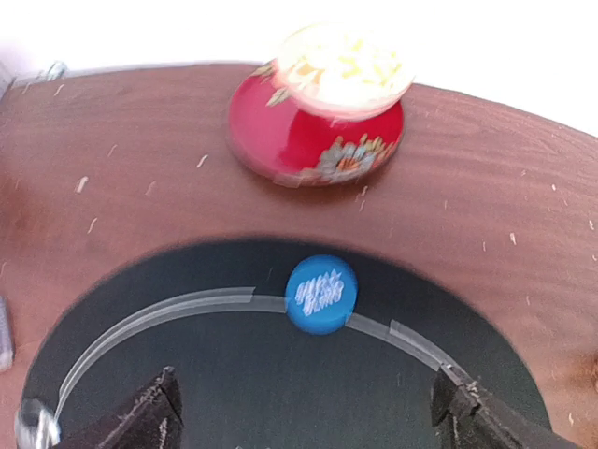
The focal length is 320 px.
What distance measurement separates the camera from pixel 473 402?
6.7 cm

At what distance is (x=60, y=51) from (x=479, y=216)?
0.610 meters

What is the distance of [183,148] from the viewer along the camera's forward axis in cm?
27.9

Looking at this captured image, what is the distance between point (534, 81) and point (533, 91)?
1.5 cm

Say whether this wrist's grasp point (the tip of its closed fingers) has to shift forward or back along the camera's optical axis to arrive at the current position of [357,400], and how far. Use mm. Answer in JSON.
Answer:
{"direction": "forward", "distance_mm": 99}

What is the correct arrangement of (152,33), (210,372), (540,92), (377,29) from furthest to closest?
(152,33), (540,92), (377,29), (210,372)

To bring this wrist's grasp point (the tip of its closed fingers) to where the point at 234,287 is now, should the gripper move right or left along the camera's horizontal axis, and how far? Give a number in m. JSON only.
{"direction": "left", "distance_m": 0.052}

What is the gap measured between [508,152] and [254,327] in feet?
0.928

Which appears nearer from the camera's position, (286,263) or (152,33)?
(286,263)

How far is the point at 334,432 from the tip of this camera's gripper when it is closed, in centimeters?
12.8

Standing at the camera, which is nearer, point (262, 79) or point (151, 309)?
point (151, 309)

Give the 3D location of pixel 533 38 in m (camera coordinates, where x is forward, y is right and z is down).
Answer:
(0.231, 0.240, -0.191)

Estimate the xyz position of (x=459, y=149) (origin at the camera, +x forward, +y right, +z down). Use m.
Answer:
(0.267, 0.145, -0.068)

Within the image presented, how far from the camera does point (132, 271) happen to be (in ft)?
0.762

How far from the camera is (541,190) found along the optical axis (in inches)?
9.75

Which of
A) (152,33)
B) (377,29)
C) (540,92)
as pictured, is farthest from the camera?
(152,33)

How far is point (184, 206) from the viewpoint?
0.255 metres

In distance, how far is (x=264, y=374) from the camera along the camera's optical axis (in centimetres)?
20.0

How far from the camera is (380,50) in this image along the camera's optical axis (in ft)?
0.827

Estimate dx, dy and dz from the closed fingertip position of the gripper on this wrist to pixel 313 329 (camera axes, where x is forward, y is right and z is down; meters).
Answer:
(0.118, 0.005, 0.019)

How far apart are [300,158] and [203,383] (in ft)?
0.623

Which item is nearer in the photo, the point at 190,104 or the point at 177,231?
the point at 177,231

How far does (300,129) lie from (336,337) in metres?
0.175

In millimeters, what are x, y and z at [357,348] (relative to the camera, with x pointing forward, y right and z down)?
(205, 37, 87)

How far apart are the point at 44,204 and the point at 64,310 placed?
0.418ft

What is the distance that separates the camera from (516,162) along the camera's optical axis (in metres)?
0.260

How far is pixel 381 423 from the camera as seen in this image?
18.3 cm
